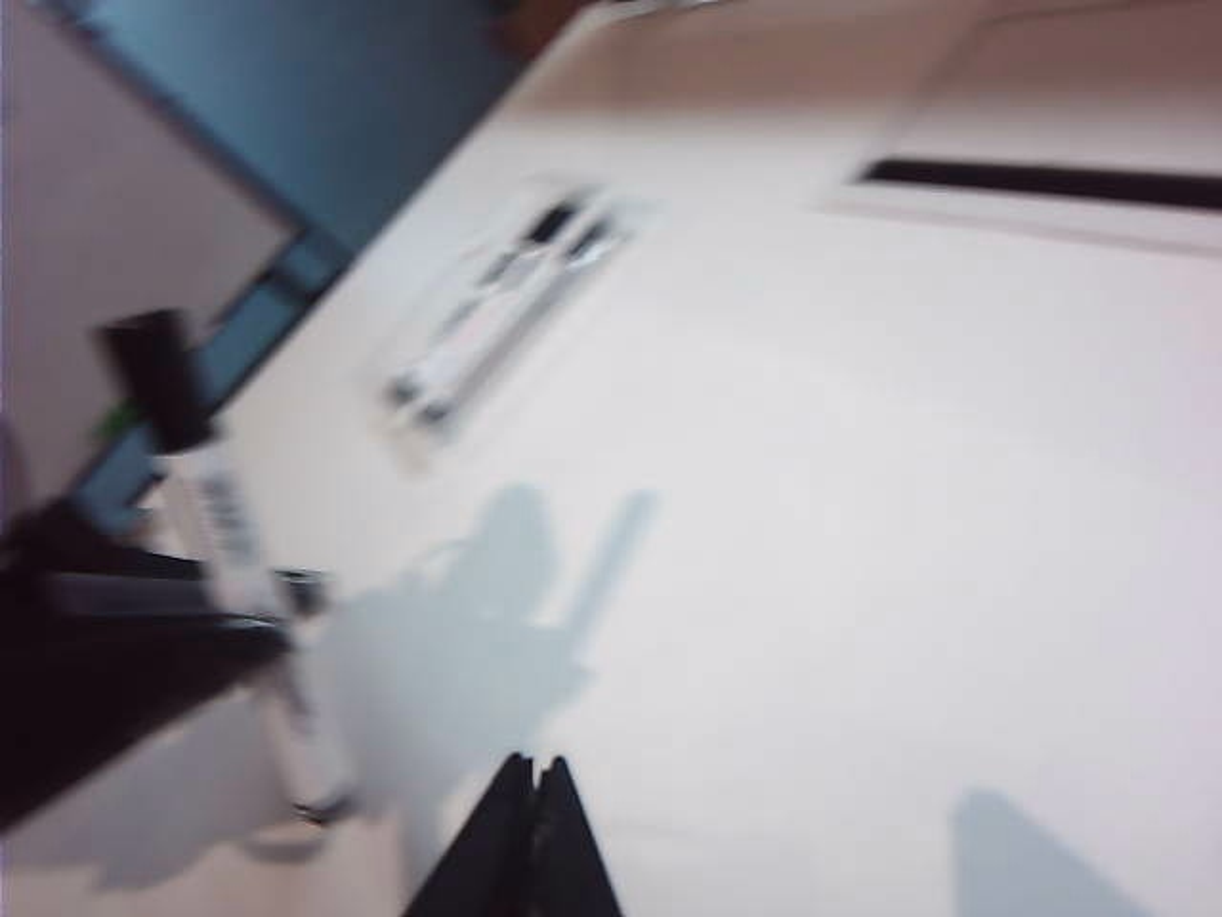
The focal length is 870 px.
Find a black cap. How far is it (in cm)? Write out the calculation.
Position in the image: (146, 344)
Edges: (136, 315), (180, 449)
Size in the image = √((180 - 136)² + (449 - 315)²) = 141 px
True size ≈ 3.1 cm
Distance = focal length × true size / size in the image = 870 × 3.1 / 141 = 19.1 cm
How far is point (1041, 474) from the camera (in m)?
0.23
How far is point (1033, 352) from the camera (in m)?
0.26
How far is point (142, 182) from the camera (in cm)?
210.1
